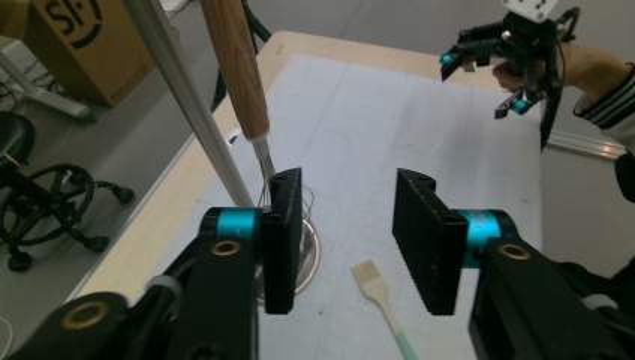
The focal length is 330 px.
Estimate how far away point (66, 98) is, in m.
1.51
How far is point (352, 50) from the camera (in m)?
0.73
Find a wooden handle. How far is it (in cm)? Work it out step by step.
Location: (238, 75)
Edges: (222, 71), (255, 62)
Apparent size = √((255 − 222)² + (71 − 62)²) = 34 px
Physical size ≈ 1.7 cm
Distance from the camera = focal length × physical size / apparent size = 330 × 1.7 / 34 = 16.5 cm
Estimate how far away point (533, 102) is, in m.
0.38
